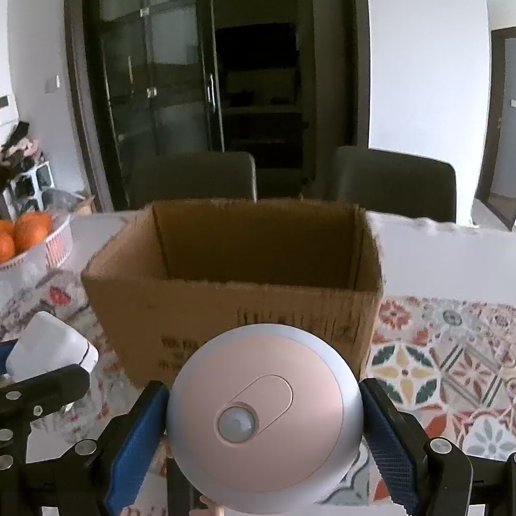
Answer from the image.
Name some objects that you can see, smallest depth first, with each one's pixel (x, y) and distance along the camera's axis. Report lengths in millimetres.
brown cardboard box: [181, 275], 384 mm
orange fruit: [29, 234], 452 mm
dark gray chair: [231, 174], 703 mm
dark gray chair: [412, 186], 729 mm

